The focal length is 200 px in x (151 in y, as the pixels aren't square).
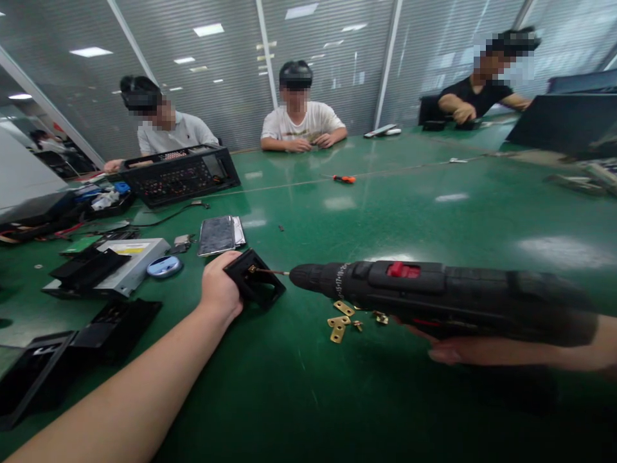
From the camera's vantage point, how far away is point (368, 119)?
2.637 meters

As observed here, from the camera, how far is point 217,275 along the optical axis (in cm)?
23.2

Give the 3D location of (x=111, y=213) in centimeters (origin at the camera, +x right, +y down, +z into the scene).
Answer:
(-70.8, -8.9, 62.5)

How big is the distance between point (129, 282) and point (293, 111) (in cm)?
152.7

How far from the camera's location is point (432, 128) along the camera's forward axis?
50.60 inches

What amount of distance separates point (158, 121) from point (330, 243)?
1476 mm

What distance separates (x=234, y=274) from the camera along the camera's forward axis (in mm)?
248

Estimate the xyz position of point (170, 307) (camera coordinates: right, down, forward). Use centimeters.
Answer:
(-23.0, 16.9, 29.6)

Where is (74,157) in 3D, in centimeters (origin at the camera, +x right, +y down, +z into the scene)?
(-643.7, -275.8, 468.9)

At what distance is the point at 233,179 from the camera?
78.0 centimetres

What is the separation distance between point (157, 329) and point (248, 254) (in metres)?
0.211

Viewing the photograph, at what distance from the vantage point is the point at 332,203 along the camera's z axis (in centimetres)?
58.6

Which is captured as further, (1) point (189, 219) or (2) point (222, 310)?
(1) point (189, 219)

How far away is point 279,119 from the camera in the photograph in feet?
4.463

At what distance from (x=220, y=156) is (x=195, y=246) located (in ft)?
1.511

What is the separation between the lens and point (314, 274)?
0.632ft

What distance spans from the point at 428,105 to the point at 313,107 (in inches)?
35.66

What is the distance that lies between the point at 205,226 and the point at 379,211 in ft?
1.402

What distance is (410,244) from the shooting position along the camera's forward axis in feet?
1.353
